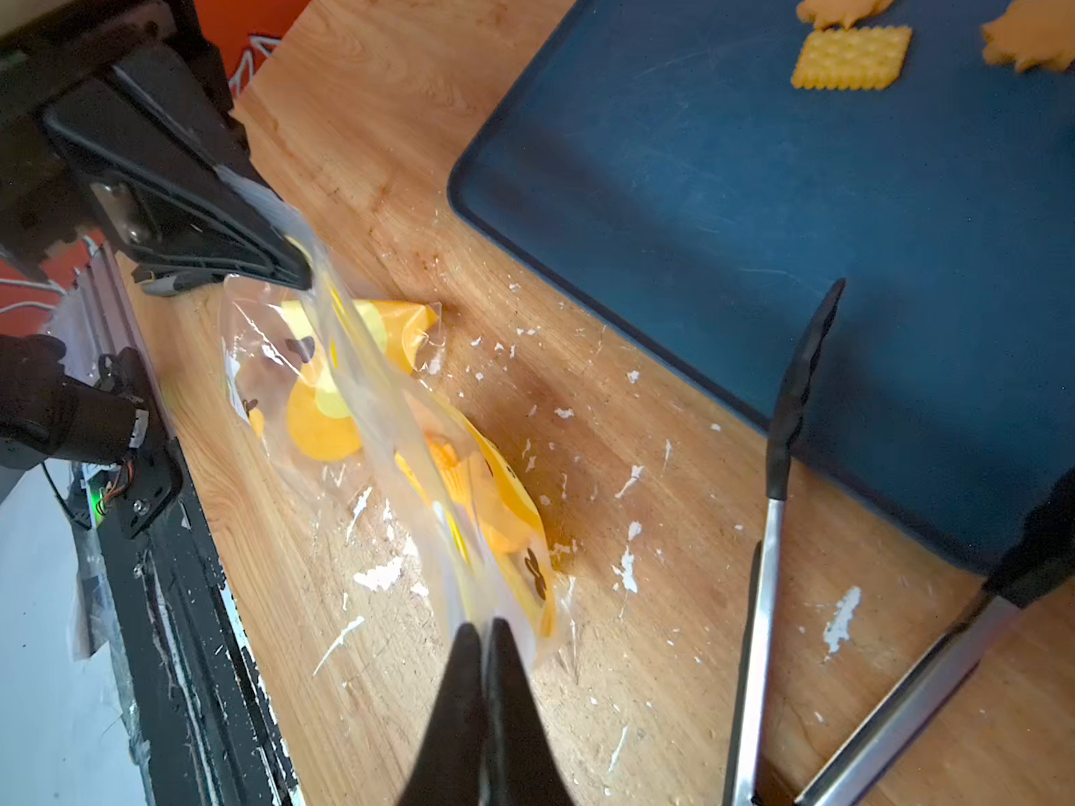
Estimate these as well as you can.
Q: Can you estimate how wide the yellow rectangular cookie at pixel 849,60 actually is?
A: It's about 3.4 cm across.
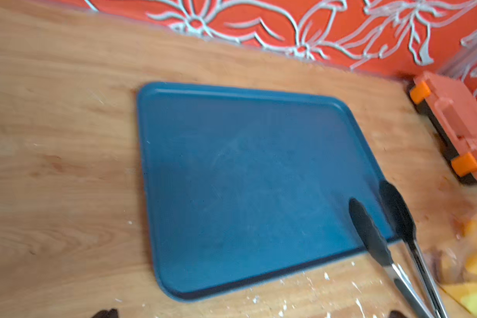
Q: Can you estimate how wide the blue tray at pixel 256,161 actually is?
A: It's about 27.0 cm across.
